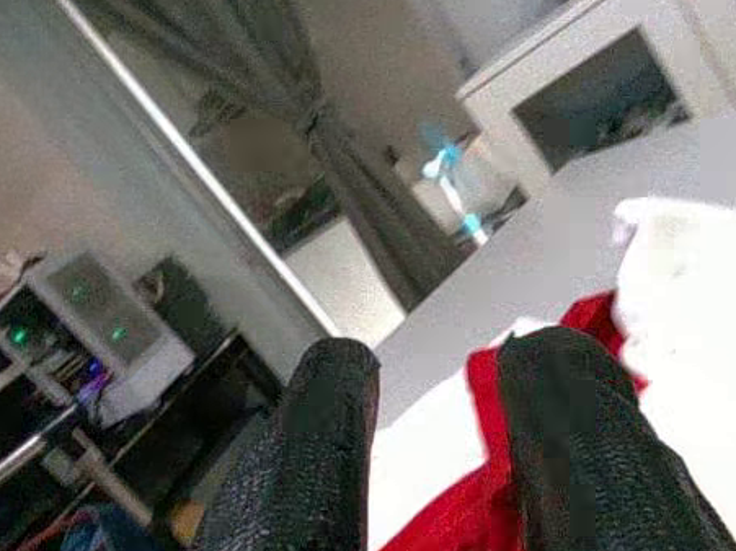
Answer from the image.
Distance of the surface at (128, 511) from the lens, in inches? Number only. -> 32.5
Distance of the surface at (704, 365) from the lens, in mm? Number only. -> 334
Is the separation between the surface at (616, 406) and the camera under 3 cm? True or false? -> False.
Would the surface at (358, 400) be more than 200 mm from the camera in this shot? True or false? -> False.
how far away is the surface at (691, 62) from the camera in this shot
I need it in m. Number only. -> 1.041
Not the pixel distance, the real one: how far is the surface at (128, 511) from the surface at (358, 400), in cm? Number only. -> 84.8
